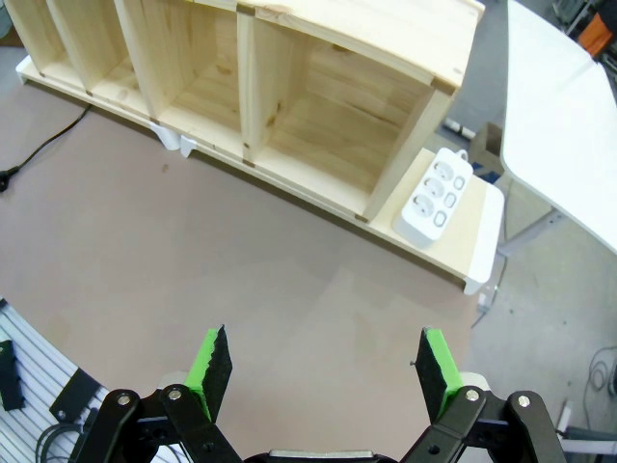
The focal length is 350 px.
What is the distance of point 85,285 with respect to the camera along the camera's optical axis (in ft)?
1.558

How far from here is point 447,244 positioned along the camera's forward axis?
52.6 cm

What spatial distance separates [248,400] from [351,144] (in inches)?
16.71

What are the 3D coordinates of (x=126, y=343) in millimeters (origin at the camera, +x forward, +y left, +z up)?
(456, 273, -155)

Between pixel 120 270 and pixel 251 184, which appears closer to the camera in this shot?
pixel 120 270

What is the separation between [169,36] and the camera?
1.413ft

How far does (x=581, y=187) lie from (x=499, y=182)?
1.151m

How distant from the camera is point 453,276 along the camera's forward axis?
0.566 m

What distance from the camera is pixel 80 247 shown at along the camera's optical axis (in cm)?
49.6

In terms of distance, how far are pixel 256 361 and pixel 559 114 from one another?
42.85 inches

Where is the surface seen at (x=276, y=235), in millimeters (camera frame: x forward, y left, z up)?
(550, 53, 7)

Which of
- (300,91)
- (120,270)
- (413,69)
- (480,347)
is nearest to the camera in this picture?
(413,69)

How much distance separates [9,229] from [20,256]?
7.3 centimetres

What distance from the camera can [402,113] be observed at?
53.4cm

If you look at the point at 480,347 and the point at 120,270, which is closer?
the point at 120,270

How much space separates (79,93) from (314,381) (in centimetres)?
68.5

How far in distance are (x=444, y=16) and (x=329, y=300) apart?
0.415 m

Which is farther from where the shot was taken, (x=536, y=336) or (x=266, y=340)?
(x=536, y=336)

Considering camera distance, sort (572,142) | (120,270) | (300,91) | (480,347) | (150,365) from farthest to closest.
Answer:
(480,347)
(572,142)
(300,91)
(120,270)
(150,365)

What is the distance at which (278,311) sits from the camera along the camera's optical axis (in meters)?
0.508

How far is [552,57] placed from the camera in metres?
0.994

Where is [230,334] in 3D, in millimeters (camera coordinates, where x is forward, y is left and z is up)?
(486, 114, -137)

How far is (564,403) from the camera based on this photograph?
1.373 meters
